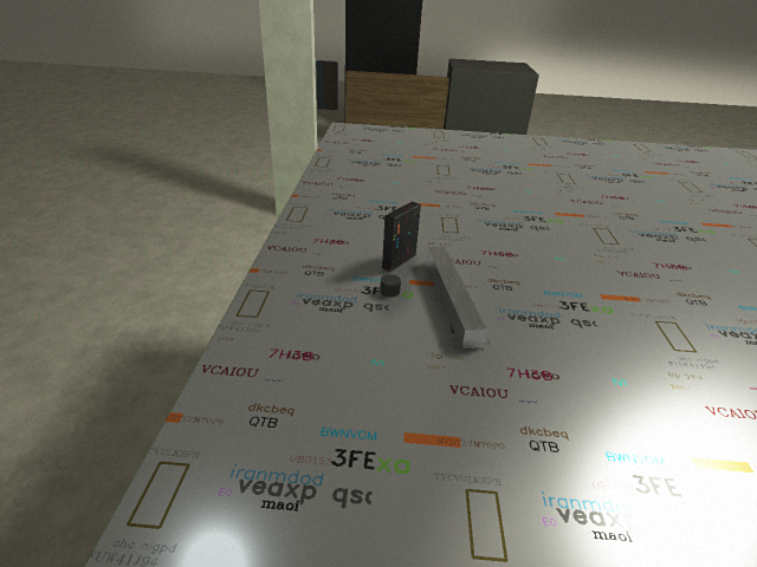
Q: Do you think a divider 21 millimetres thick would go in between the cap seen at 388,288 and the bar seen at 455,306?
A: yes
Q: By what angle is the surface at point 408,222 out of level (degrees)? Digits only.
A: 90
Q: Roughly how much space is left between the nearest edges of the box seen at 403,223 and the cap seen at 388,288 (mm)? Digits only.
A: 28
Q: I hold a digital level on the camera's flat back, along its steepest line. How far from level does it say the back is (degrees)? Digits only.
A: 56
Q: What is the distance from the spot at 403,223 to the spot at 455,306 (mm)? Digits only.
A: 123
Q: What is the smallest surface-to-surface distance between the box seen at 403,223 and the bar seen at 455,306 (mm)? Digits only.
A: 19
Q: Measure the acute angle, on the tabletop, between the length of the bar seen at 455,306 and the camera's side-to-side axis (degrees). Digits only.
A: 82
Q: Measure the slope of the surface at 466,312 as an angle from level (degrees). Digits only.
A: 0
